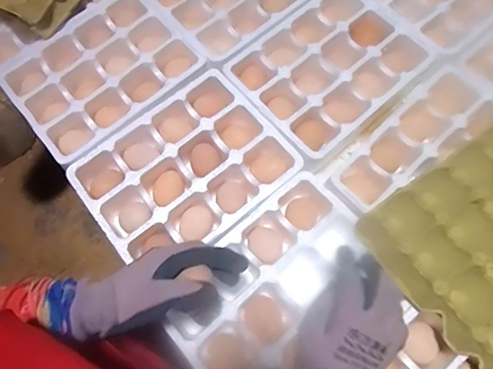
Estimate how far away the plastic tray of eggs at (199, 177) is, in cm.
54.9
